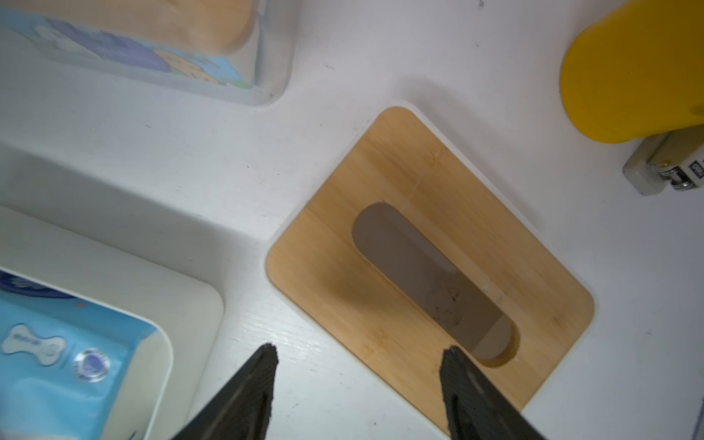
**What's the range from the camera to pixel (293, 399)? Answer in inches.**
7.6 inches

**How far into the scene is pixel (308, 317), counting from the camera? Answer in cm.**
12.5 centimeters

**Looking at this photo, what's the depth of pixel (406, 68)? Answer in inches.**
7.4 inches

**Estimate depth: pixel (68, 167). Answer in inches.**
6.8 inches

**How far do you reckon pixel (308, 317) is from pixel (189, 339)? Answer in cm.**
7.7 centimeters

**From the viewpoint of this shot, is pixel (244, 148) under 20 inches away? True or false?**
true

